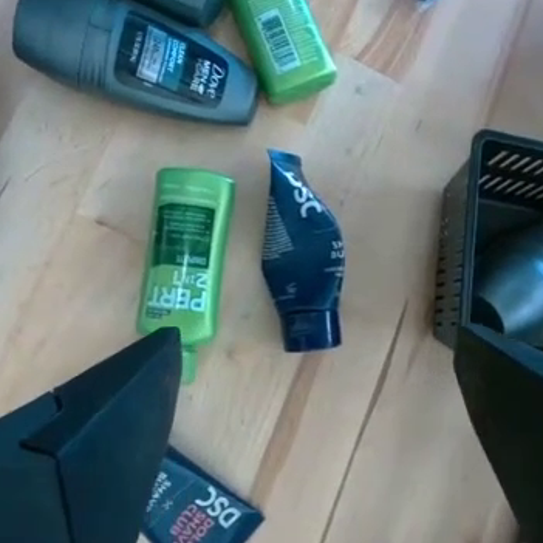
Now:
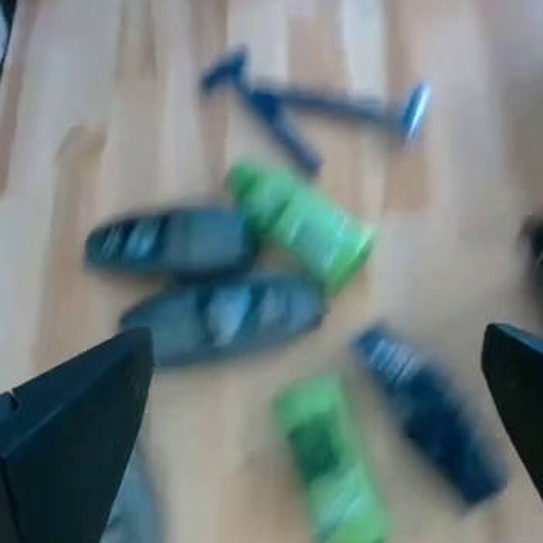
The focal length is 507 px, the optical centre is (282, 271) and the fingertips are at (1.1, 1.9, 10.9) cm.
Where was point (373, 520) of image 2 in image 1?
[205, 321]
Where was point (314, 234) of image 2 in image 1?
[283, 32]
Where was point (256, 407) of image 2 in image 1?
[135, 172]
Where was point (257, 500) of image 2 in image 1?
[95, 260]
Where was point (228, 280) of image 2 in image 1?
[171, 23]
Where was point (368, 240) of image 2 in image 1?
[333, 72]
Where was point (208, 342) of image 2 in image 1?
[122, 71]
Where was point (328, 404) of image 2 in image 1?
[211, 201]
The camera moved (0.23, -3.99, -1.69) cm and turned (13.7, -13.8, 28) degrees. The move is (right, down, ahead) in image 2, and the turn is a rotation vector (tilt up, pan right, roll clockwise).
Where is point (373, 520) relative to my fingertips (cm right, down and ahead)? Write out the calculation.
In image 1: (205, 321)
Lens distortion: small
With the camera's turn undone = (205, 321) rotated by (-13.7, 13.8, -28) degrees = (388, 447)
Parallax in y = 447 - 520 = -73 px
Pixels from centre = 447 - 271 = 176 px
Depth = (focal length · move down - pixels from centre · move ahead) / parallax = (507 · (-3.99) - 176 · (-1.69)) / (-73) = (-2022.93 - (-297.44)) / (-73) = -1725.49 / (-73) = 23.6 cm
Right of the camera = (x - centre x) · depth / focal length = (373 - 282) · 23.6 / 507 = 4.2 cm
Down from the camera = (y - centre y) · depth / focal length = (520 - 271) · 23.6 / 507 = 11.6 cm
Offset = (right, down, depth) - fingertips = (4.2, 11.6, 23.6) - (1.1, 1.9, 10.9) = (3.1, 9.7, 12.7) cm
Is that point where the fingertips would close? no
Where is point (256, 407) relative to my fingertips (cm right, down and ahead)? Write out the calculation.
In image 1: (135, 172)
Lens distortion: small
With the camera's turn undone = (135, 172) rotated by (-13.7, 13.8, -28) degrees = (258, 340)
Parallax in y = 340 - 407 = -67 px
Pixels from centre = 340 - 271 = 69 px
Depth = (focal length · move down - pixels from centre · move ahead) / parallax = (507 · (-3.99) - 69 · (-1.69)) / (-67) = (-2022.93 - (-116.61)) / (-67) = -1906.32 / (-67) = 28.5 cm
Right of the camera = (x - centre x) · depth / focal length = (256 - 282) · 28.5 / 507 = -1.5 cm
Down from the camera = (y - centre y) · depth / focal length = (407 - 271) · 28.5 / 507 = 7.6 cm
Offset = (right, down, depth) - fingertips = (-1.5, 7.6, 28.5) - (1.1, 1.9, 10.9) = (-2.6, 5.7, 17.6) cm
Is that point where the fingertips would close? no
